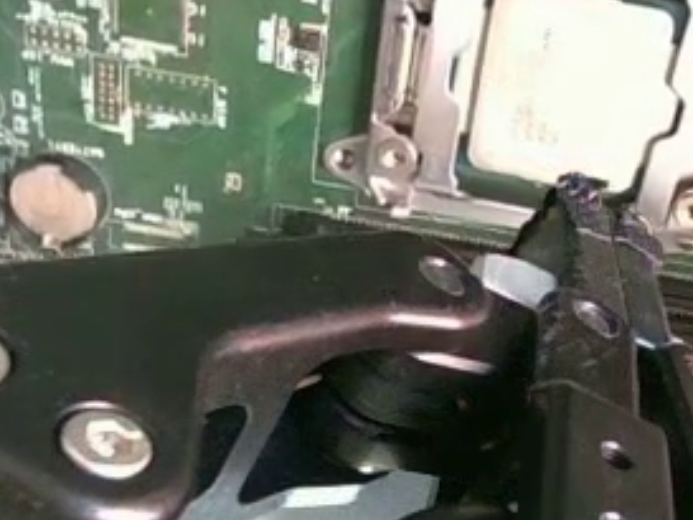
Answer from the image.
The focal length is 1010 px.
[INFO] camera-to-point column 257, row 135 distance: 24.1 centimeters
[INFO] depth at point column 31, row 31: 23.8 centimeters
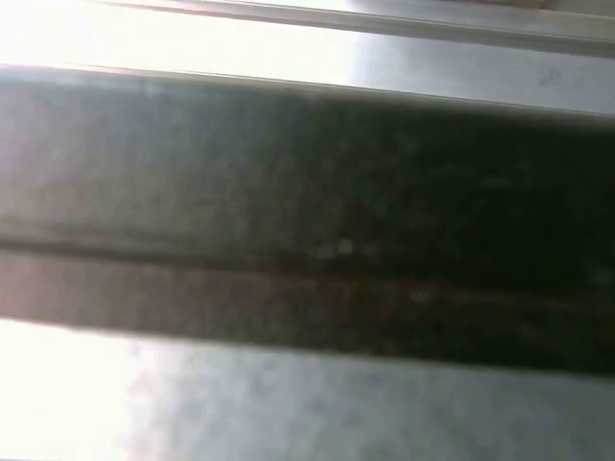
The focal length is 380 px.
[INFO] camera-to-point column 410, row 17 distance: 19.6 centimeters
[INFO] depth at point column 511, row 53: 19.6 centimeters
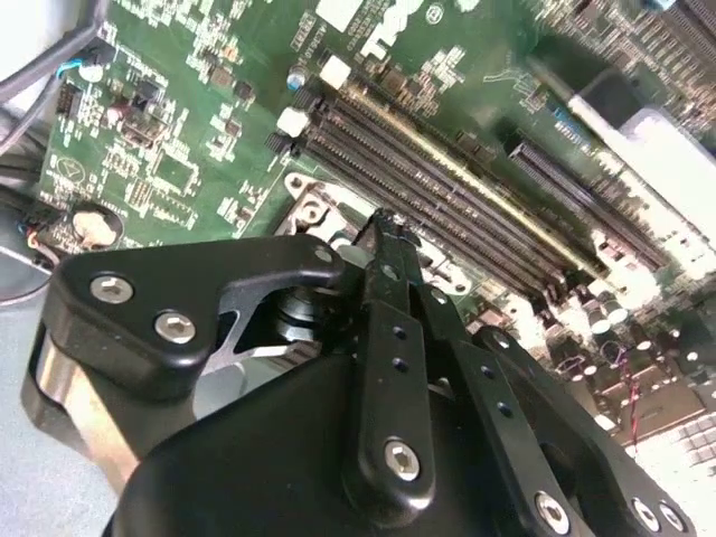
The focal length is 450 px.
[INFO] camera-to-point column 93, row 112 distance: 18.0 centimeters
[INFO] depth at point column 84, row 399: 6.8 centimeters
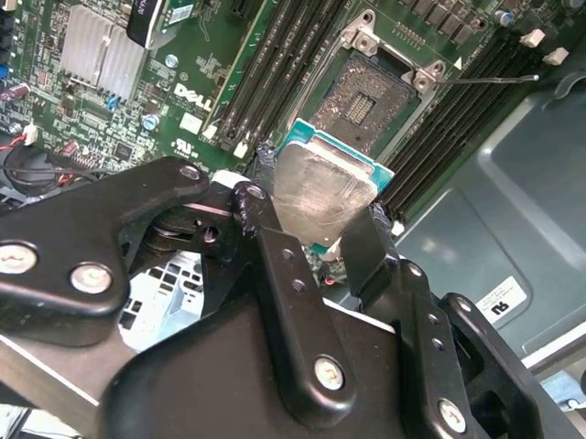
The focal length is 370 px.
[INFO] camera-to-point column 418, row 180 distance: 27.5 centimeters
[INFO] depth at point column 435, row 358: 7.9 centimeters
